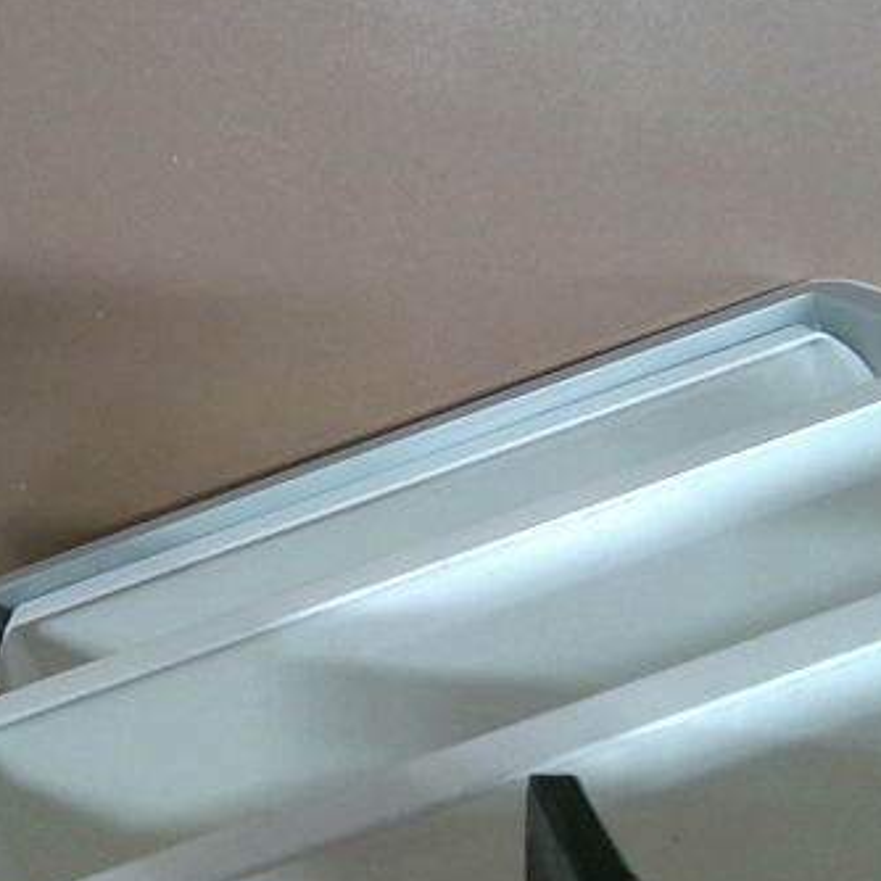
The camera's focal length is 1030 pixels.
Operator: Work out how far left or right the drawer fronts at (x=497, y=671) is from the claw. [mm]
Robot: Right 59 millimetres
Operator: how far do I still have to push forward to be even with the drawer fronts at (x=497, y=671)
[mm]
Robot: 76 millimetres
